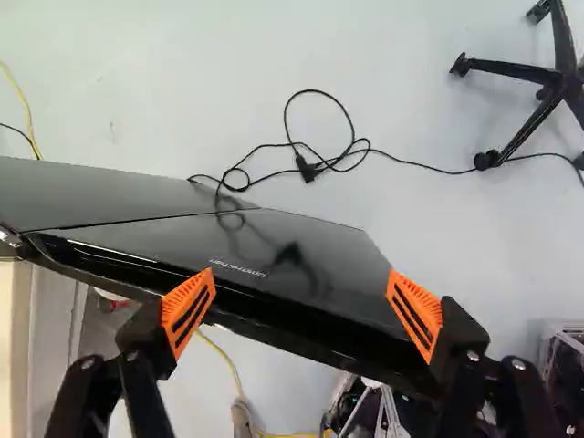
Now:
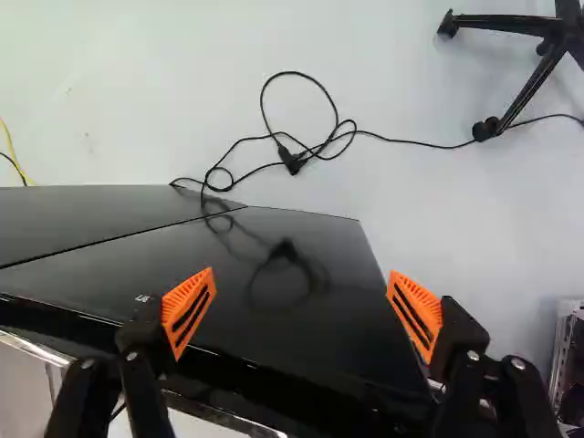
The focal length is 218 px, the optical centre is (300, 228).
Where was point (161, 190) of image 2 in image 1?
[177, 183]
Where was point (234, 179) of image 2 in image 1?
[251, 181]
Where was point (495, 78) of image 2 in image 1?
[497, 116]
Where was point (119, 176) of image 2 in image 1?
[137, 166]
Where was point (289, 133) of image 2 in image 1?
[308, 144]
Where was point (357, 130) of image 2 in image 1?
[370, 148]
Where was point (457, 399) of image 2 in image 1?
on the gripper
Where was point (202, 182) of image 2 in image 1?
[219, 181]
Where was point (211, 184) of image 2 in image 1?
[227, 183]
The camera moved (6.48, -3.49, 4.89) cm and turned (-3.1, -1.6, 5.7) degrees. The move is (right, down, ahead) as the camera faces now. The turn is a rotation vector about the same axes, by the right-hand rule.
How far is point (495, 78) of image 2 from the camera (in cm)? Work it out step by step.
Match in image 1: (497, 116)
Lens distortion: too large to triangulate
Estimated depth ≈ 73.2 cm
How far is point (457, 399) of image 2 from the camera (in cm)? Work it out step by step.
Match in image 1: it moves with the camera, so can't triangulate
Estimated depth ≈ 8.6 cm
